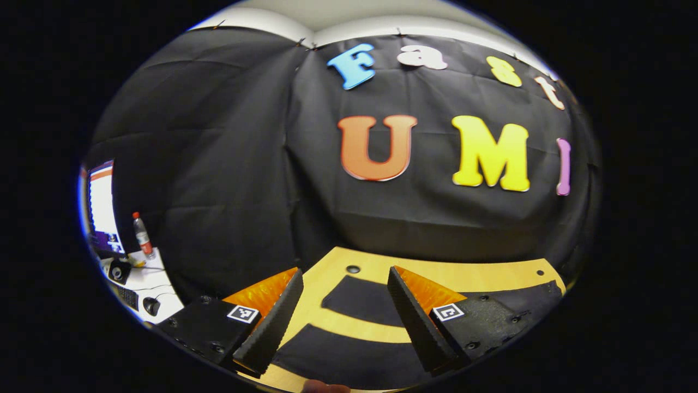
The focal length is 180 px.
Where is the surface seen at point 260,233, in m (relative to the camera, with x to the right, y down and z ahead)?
(-0.403, 0.175, 0.709)

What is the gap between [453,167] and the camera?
1.818ft

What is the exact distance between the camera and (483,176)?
503mm

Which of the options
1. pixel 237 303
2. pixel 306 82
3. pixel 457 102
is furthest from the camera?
pixel 306 82

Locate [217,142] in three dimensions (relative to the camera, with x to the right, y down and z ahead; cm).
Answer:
(-55.1, -27.3, 54.5)

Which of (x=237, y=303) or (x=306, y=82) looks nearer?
(x=237, y=303)

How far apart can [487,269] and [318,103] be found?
1.13 metres

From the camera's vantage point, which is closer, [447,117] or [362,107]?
[447,117]

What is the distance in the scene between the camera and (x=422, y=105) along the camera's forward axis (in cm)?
57.6

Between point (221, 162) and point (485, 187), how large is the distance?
1.04m

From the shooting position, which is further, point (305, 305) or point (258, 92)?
point (258, 92)

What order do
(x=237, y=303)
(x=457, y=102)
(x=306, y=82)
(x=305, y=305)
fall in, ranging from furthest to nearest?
(x=306, y=82) > (x=457, y=102) > (x=305, y=305) > (x=237, y=303)

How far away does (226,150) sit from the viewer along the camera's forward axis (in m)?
0.57

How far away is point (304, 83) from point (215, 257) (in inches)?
41.79

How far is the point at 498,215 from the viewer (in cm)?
46.8

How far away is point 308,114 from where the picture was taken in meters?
0.72

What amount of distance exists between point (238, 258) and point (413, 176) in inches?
33.38

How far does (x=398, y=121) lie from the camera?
619 mm

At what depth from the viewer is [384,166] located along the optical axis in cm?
66.2

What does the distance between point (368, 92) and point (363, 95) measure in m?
0.03

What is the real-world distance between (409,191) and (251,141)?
2.321 feet

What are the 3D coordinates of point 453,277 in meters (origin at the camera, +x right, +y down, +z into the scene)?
(0.374, 0.312, 0.485)

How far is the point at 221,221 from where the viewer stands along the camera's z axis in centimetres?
59.0
